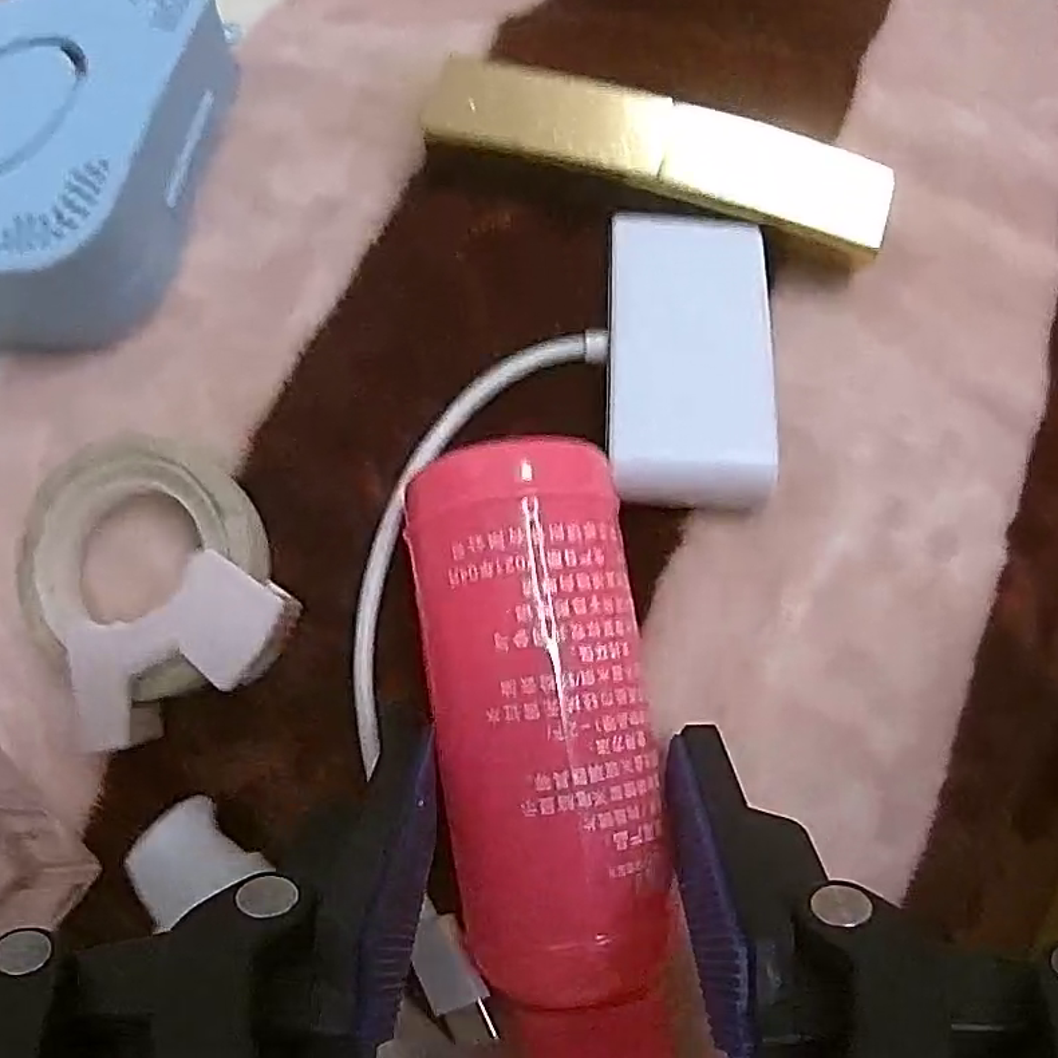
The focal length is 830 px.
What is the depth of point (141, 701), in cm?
11.2
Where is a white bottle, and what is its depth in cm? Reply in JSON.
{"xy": [182, 861], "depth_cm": 10.5}
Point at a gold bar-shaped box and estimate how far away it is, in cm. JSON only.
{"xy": [756, 172], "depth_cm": 13.6}
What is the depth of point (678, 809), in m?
0.106
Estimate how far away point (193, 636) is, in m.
0.110
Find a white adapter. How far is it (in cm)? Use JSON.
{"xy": [695, 438], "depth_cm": 12.6}
